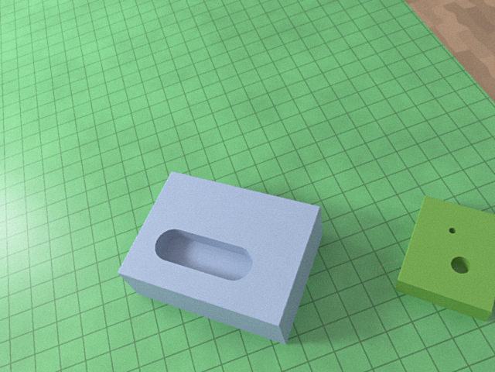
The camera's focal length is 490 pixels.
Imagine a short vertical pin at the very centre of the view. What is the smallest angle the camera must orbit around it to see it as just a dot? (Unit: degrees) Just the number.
35
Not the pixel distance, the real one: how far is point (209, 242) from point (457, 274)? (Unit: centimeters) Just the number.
15.9
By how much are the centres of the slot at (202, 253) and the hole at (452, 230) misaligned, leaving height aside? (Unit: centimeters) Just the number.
16.2
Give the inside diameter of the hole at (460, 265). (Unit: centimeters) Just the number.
1.2
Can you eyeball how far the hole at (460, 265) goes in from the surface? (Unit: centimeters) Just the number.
0.8
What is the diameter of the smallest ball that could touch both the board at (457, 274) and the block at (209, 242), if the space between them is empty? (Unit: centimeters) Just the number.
5.7
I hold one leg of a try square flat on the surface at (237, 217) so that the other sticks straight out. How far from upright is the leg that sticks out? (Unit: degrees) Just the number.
0
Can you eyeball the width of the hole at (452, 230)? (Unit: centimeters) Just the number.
0.4
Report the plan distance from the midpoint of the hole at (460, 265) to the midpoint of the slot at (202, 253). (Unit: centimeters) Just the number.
16.1
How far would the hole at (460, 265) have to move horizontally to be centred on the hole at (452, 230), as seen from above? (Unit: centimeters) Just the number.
2.4
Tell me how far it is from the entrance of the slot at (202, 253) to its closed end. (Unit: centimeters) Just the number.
1.3
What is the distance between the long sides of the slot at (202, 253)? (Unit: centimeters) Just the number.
2.3
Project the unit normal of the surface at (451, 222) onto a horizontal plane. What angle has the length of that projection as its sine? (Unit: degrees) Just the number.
0
